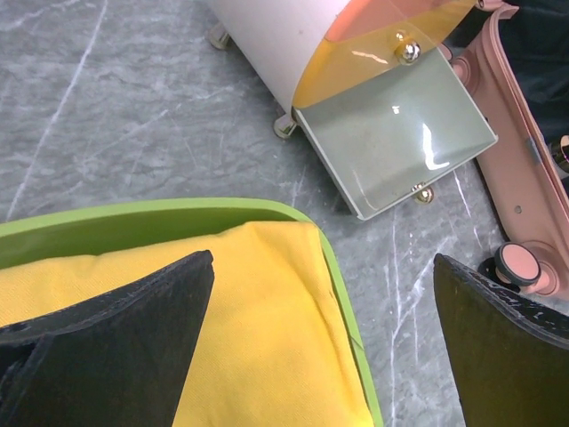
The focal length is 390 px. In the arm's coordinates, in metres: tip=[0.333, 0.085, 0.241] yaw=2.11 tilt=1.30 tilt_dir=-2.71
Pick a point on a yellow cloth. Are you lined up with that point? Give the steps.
Yellow cloth: at (273, 375)
Going straight down, the gripper lands at: (253, 312)
Error right in the image ≈ 0.018 m
Error up in the image ≈ -0.042 m
Image right, in the arm's axes = (cos(yaw), sin(yaw)) = (cos(2.11), sin(2.11)) = (-0.513, 0.858)
Image up, in the arm's axes = (-sin(yaw), cos(yaw)) = (-0.858, -0.513)
Move = error right × image right + error up × image up = 0.018 × (-0.513, 0.858) + (-0.042) × (-0.858, -0.513) = (0.027, 0.037) m
Target = tip + move = (0.333, 0.085) + (0.027, 0.037) = (0.360, 0.122) m
Length of the move = √(0.027² + 0.037²) = 0.046 m
Lined up (within 0.02 m)? 0.046 ≥ 0.02, so no
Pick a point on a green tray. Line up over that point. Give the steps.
Green tray: at (106, 229)
Going straight down, the gripper lands at: (253, 312)
Error right in the image ≈ -0.106 m
Error up in the image ≈ 0.051 m
Image right, in the arm's axes = (cos(yaw), sin(yaw)) = (cos(2.11), sin(2.11)) = (-0.513, 0.858)
Image up, in the arm's axes = (-sin(yaw), cos(yaw)) = (-0.858, -0.513)
Move = error right × image right + error up × image up = -0.106 × (-0.513, 0.858) + 0.051 × (-0.858, -0.513) = (0.011, -0.117) m
Target = tip + move = (0.333, 0.085) + (0.011, -0.117) = (0.344, -0.032) m
Length of the move = √(0.011² + (-0.117)²) = 0.118 m
Lined up before the move (within 0.02 m)? 0.118 ≥ 0.02, so no
